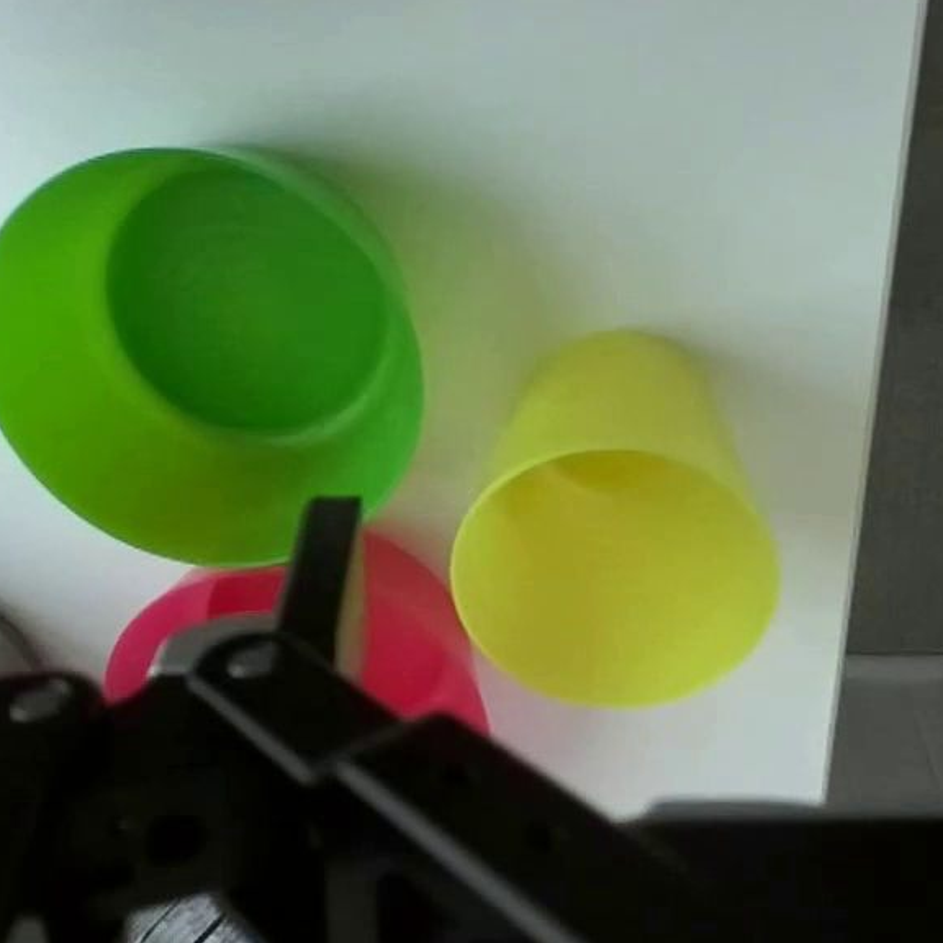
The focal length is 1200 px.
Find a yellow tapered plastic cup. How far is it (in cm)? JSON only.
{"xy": [621, 585], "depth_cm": 32.8}
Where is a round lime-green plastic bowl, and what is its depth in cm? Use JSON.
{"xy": [251, 298], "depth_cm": 34.9}
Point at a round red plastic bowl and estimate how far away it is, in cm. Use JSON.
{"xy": [413, 626], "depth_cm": 39.1}
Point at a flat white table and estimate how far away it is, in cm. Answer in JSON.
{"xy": [683, 136], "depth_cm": 31.3}
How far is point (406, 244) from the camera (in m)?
0.336
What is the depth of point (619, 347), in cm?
33.0
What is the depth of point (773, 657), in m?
0.387
